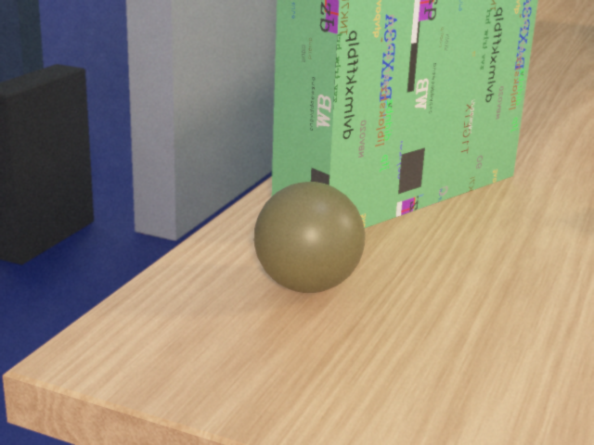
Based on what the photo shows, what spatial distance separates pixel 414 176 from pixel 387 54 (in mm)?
93

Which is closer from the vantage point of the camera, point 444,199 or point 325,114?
point 325,114

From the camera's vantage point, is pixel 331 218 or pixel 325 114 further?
pixel 325 114

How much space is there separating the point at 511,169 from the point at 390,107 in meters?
0.16

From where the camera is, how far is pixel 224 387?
419 mm

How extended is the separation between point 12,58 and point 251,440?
9.803 feet

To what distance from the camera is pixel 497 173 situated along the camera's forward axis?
669mm

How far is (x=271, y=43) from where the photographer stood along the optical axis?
2.63 m

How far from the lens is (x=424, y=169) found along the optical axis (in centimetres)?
60.9

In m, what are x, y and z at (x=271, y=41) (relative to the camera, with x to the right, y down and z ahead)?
(-0.073, -0.520, 2.629)

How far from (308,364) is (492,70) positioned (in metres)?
0.28

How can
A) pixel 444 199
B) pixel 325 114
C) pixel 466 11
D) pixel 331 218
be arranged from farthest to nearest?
pixel 444 199
pixel 466 11
pixel 325 114
pixel 331 218

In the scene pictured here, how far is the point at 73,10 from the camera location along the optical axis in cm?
498.3

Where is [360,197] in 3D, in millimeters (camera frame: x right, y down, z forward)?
(40, -15, 574)

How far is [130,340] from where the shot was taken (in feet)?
1.49

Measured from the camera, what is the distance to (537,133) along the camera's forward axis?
0.78 m

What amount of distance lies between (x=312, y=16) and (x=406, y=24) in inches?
2.45

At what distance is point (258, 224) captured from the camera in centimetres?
48.9

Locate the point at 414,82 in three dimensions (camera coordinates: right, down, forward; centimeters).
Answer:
(7.3, -8.8, 57.3)

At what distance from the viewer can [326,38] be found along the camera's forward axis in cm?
52.2

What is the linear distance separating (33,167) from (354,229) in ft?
5.87

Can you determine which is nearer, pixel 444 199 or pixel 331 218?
pixel 331 218

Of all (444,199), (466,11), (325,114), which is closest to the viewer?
(325,114)
